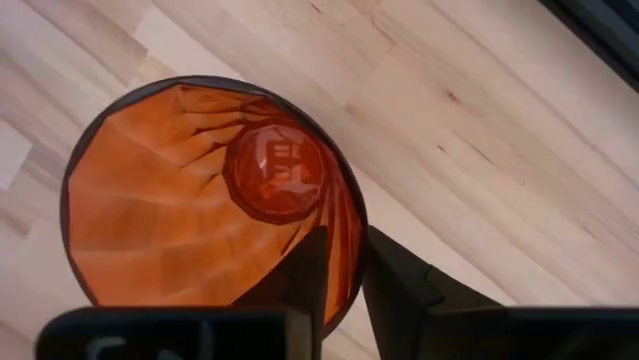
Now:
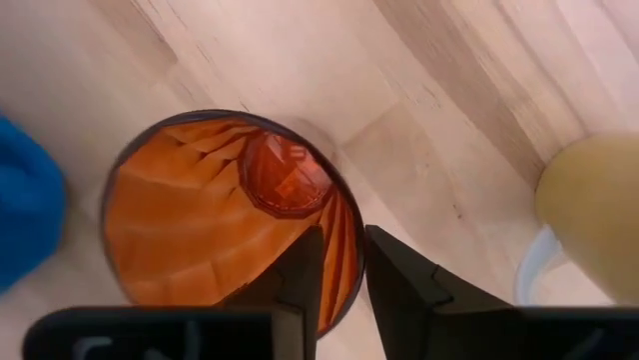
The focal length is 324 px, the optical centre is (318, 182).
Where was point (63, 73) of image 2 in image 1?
out of view
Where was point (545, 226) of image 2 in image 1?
out of view
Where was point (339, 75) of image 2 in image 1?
out of view
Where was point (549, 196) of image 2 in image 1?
out of view
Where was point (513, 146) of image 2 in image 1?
out of view
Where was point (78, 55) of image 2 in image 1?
out of view
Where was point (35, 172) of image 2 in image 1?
out of view
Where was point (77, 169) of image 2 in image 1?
out of view
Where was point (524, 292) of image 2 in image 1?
out of view
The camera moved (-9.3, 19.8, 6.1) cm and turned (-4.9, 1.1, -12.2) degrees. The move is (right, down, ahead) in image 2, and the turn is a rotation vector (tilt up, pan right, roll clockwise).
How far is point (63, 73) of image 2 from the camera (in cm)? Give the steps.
Same point in image 1: out of view, so can't triangulate
Estimated depth ≈ 21.4 cm
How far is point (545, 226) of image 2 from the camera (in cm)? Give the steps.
Same point in image 1: out of view, so can't triangulate
Estimated depth ≈ 20.9 cm
